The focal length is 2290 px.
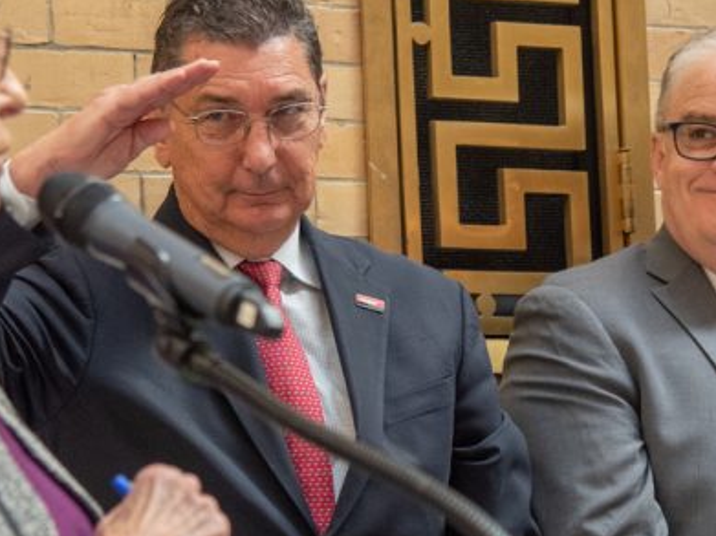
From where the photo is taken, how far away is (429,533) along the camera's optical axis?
8.99ft

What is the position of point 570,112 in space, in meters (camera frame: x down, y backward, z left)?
(-0.25, -3.73, -0.35)

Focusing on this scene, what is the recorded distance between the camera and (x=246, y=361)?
8.78ft

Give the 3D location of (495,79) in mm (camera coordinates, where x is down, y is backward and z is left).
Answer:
(-304, -3690, -222)

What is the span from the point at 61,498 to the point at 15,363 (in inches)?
33.4

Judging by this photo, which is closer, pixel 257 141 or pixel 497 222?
pixel 257 141

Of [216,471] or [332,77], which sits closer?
[216,471]

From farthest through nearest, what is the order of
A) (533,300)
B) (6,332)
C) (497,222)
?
1. (497,222)
2. (533,300)
3. (6,332)

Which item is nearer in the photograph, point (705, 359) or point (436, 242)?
point (705, 359)

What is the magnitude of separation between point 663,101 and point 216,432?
3.04 ft

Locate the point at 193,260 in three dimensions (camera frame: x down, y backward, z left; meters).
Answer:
(-0.01, -1.74, 0.13)

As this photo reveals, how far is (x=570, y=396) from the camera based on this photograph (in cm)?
298

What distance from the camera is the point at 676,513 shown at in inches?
116

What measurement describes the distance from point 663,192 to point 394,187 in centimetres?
54

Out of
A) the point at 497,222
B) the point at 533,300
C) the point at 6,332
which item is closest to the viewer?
the point at 6,332

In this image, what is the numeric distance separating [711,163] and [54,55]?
99 cm

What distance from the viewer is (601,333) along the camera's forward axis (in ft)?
9.87

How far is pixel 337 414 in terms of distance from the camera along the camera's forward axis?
2.76 m

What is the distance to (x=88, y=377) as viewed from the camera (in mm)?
2651

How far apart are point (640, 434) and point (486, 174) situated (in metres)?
0.80

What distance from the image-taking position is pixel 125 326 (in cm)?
270

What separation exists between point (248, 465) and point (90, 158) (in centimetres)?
40

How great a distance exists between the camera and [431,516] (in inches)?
108
